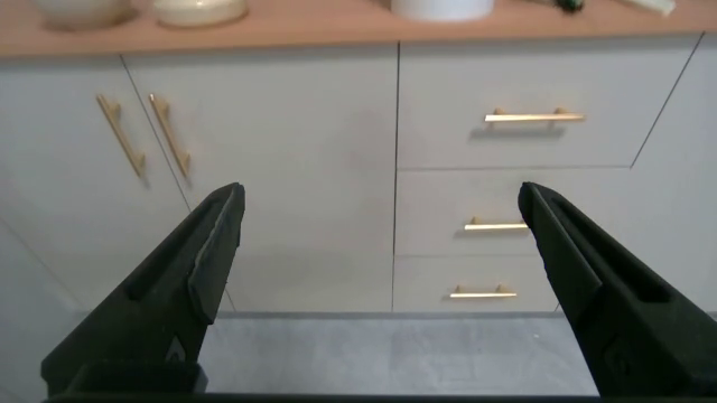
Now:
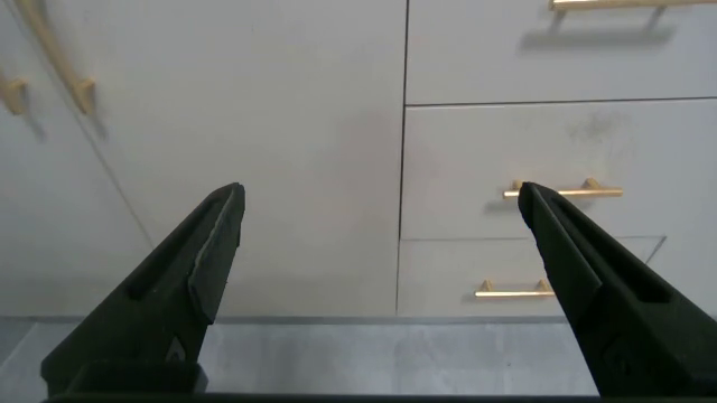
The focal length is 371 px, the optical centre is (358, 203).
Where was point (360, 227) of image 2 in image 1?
[365, 248]
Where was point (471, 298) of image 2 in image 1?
[447, 298]
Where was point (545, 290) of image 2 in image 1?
[505, 292]
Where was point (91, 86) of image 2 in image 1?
[188, 158]
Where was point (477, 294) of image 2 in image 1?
[452, 296]
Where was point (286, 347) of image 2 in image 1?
[305, 337]
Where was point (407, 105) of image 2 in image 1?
[398, 169]
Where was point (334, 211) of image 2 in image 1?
[347, 236]
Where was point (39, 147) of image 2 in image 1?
[144, 193]
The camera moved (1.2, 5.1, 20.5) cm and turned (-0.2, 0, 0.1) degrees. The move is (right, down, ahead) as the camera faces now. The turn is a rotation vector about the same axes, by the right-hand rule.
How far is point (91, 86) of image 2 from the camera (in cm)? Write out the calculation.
Same point in image 1: (188, 158)
Lens distortion: small
Corrected for the turn = (188, 158) rotated by (0.2, 0, -0.1) degrees = (188, 157)
Shift in x = 188 - 91 = 97 px
Pixels from centre = 188 - 358 = -170 px
Depth = (focal length × move right - pixels from centre × move ahead) / shift = (371 × 1.2 - (-170) × 20.5) / 97 = (445.2 - (-3485)) / 97 = 3930.2 / 97 = 40.5 cm
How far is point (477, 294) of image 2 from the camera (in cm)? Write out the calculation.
Same point in image 1: (452, 296)
Lens distortion: small
Corrected for the turn = (452, 296) rotated by (0.2, 0, -0.1) degrees = (452, 294)
Shift in x = 452 - 477 = -25 px
Pixels from centre = 452 - 358 = 94 px
Depth = (focal length × move right - pixels from centre × move ahead) / shift = (371 × 1.2 - 94 × 20.5) / (-25) = (445.2 - 1927) / (-25) = -1481.8 / (-25) = 59.3 cm
